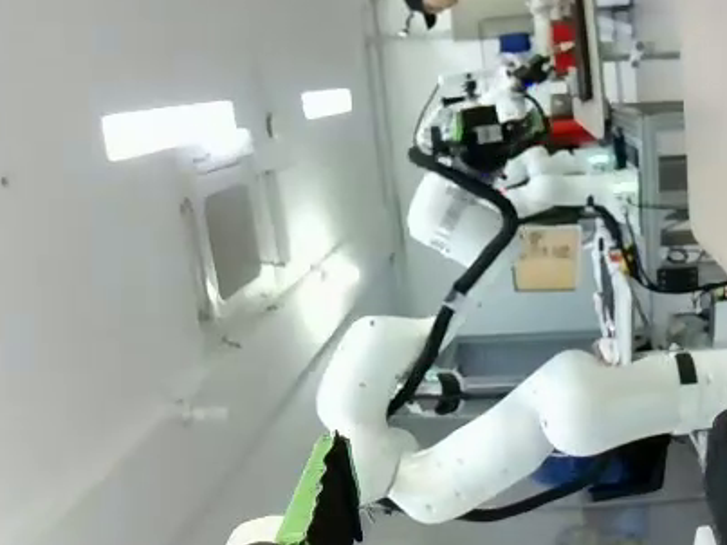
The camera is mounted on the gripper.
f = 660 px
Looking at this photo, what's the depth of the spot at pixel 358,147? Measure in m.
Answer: 5.06
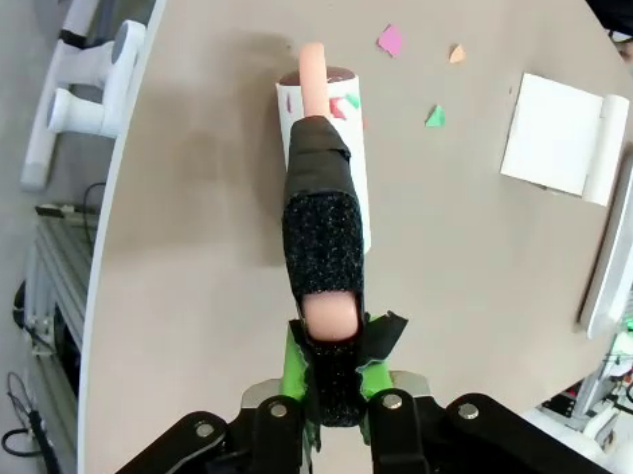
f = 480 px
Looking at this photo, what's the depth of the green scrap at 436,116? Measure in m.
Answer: 0.35
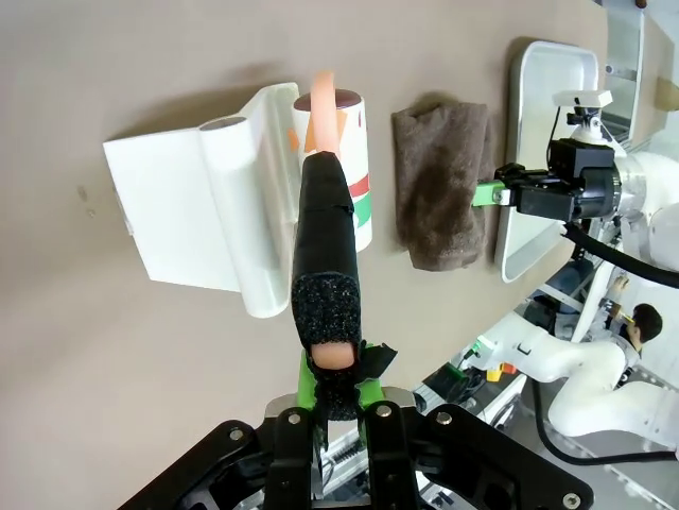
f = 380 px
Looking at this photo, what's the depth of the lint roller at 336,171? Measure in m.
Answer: 0.16
